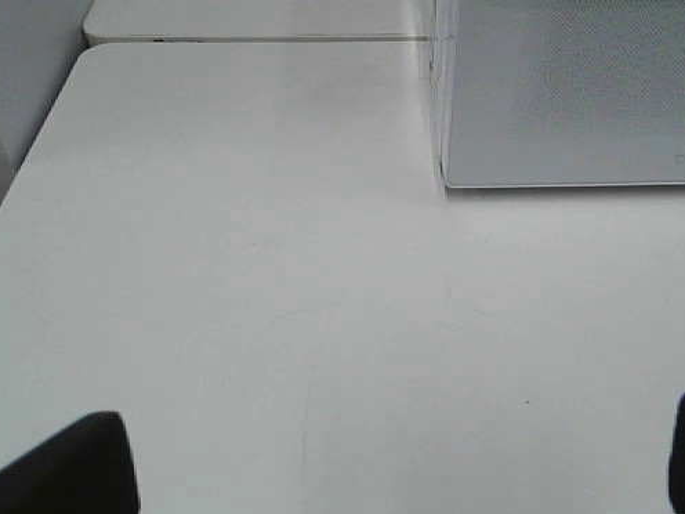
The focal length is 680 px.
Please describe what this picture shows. The picture shows a white tabletop with a grey, box-like object bearing a perforated panel at the upper right, another white surface behind, and dark gripper fingers at the lower corners.
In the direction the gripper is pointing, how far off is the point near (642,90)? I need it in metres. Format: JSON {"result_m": 0.382}
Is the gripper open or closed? The gripper is open
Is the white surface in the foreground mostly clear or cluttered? Mostly clear
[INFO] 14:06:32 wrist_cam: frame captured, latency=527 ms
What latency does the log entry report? The reported latency is 527 ms.
